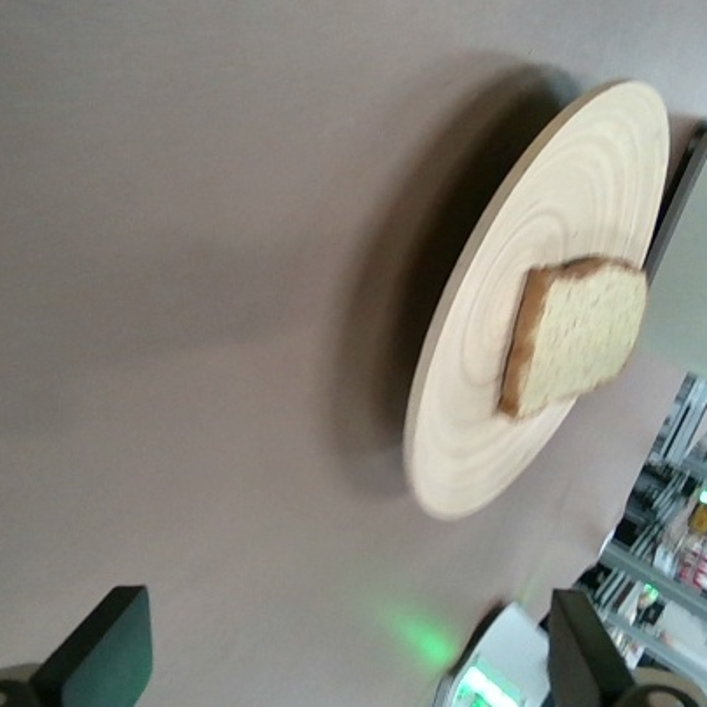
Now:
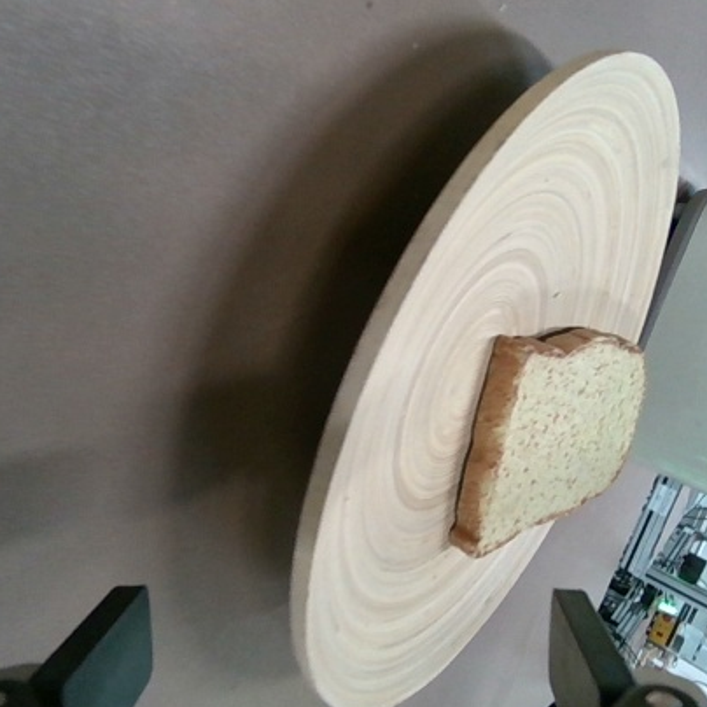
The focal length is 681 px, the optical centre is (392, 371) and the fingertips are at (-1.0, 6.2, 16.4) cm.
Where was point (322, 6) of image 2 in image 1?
[419, 95]
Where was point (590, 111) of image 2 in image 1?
[596, 118]
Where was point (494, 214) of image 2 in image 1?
[527, 192]
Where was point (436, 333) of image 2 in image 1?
[488, 271]
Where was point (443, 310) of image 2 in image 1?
[493, 256]
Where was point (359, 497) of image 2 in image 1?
[438, 380]
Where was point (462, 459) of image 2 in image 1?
[506, 354]
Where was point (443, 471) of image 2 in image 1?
[492, 363]
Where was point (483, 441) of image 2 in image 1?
[521, 342]
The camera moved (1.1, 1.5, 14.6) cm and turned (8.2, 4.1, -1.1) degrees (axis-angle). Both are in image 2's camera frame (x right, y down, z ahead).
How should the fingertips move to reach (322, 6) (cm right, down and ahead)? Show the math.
Match in image 1: (419, 95)
Lens distortion: small
With the camera's turn undone = (419, 95) rotated by (-8.2, -4.1, 1.1) degrees = (374, 203)
Shift in y = 203 - 6 = 197 px
Pixels from centre = 203 - 371 = -168 px
Depth = (focal length × move down - pixels from centre × move ahead) / shift = (681 × 1.5 - (-168) × 14.6) / 197 = (1021.5 - (-2452.8)) / 197 = 3474.3 / 197 = 17.6 cm
Right of the camera = (x - centre x) × depth / focal length = (322 - 392) × 17.6 / 681 = -1.8 cm
Down from the camera = (y - centre y) × depth / focal length = (6 - 371) × 17.6 / 681 = -9.4 cm
Offset = (right, down, depth) - fingertips = (-1.8, -9.4, 17.6) - (-1.0, 6.2, 16.4) = (-0.8, -15.6, 1.2) cm
Is that point where the fingertips would close? no
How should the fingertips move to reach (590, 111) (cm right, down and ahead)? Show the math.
Match in image 1: (596, 118)
Lens distortion: small
With the camera's turn undone = (596, 118) rotated by (-8.2, -4.1, 1.1) degrees = (540, 231)
Shift in y = 231 - 111 = 120 px
Pixels from centre = 231 - 371 = -140 px
Depth = (focal length × move down - pixels from centre × move ahead) / shift = (681 × 1.5 - (-140) × 14.6) / 120 = (1021.5 - (-2044)) / 120 = 3065.5 / 120 = 25.5 cm
Right of the camera = (x - centre x) × depth / focal length = (590 - 392) × 25.5 / 681 = 7.4 cm
Down from the camera = (y - centre y) × depth / focal length = (111 - 371) × 25.5 / 681 = -9.7 cm
Offset = (right, down, depth) - fingertips = (7.4, -9.7, 25.5) - (-1.0, 6.2, 16.4) = (8.4, -15.9, 9.1) cm
Is that point where the fingertips would close? no
